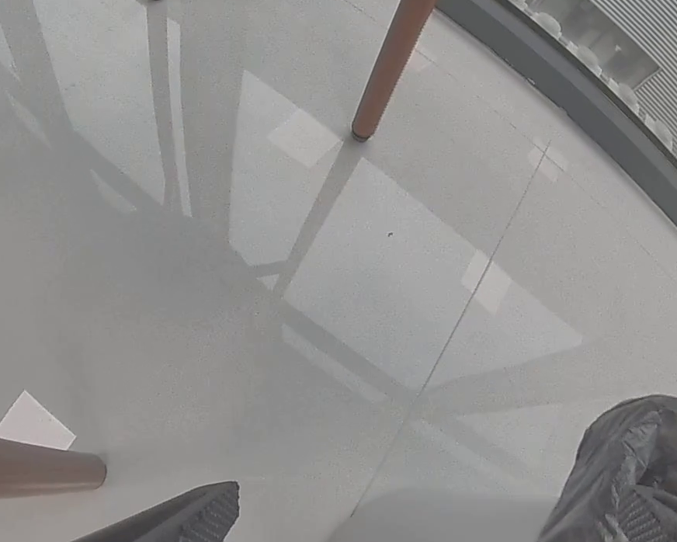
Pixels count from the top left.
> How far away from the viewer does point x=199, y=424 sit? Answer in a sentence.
Seen from the camera, point x=199, y=424 lies at a depth of 311 millimetres.
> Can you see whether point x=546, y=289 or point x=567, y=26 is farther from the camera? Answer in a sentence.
For point x=546, y=289 versus point x=567, y=26, the deeper object is point x=567, y=26.
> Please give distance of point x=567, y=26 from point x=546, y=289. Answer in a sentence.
From point x=567, y=26 to point x=546, y=289 it is 498 millimetres.
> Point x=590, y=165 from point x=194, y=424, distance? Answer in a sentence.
distance from point x=590, y=165 to point x=194, y=424 is roughly 672 millimetres
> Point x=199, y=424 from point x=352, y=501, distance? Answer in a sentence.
The straight-line distance between point x=199, y=424 and point x=352, y=501 is 142 millimetres.
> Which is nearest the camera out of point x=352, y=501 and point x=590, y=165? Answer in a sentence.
Between point x=352, y=501 and point x=590, y=165, the one that comes first in depth is point x=352, y=501.
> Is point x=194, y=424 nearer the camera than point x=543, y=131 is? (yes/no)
yes
